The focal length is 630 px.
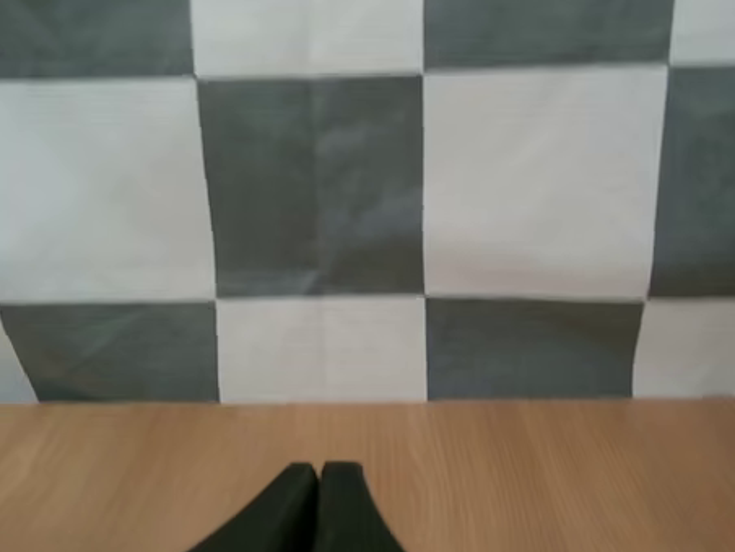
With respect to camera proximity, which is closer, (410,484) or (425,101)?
(410,484)

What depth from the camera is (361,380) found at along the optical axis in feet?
1.553

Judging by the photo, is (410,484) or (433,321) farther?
(433,321)

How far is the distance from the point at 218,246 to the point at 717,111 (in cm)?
34.5

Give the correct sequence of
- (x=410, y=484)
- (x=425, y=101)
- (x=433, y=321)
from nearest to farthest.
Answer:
(x=410, y=484) → (x=425, y=101) → (x=433, y=321)

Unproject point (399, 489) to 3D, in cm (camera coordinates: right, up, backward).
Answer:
(1.9, -13.0, -37.7)

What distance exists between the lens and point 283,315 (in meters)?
0.469

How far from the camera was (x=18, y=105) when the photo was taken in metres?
0.446

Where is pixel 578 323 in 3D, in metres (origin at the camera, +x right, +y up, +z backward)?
(0.152, -0.034, -0.448)

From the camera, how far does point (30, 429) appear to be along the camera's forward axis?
0.439 metres

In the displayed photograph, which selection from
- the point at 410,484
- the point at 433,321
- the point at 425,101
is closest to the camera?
the point at 410,484

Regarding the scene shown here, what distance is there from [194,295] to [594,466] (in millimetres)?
303

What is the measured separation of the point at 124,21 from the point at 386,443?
32.6cm

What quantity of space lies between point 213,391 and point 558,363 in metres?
0.260

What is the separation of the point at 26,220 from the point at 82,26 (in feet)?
0.459

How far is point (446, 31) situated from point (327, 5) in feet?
0.254

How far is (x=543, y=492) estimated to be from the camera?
1.215 ft

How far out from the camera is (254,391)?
0.478 m

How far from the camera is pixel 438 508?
1.178 feet

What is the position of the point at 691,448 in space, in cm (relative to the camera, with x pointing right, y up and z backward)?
(21.7, -11.5, -40.4)

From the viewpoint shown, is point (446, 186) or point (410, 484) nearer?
point (410, 484)

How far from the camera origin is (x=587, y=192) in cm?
41.9

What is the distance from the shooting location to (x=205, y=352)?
18.70 inches
